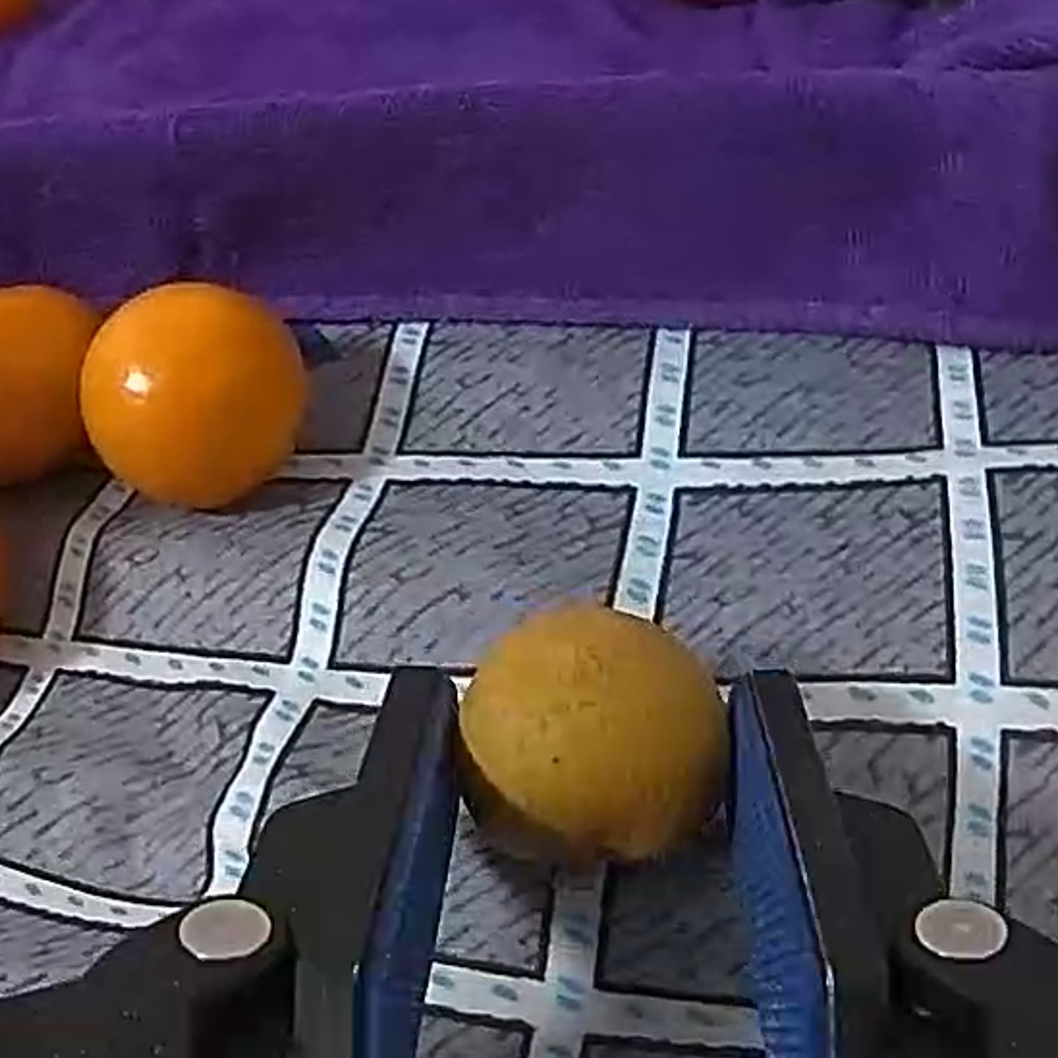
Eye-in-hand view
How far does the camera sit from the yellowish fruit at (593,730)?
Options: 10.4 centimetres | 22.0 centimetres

10.4 centimetres

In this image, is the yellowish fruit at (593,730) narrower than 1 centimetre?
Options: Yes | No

No

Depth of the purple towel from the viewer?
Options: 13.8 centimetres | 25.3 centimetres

25.3 centimetres

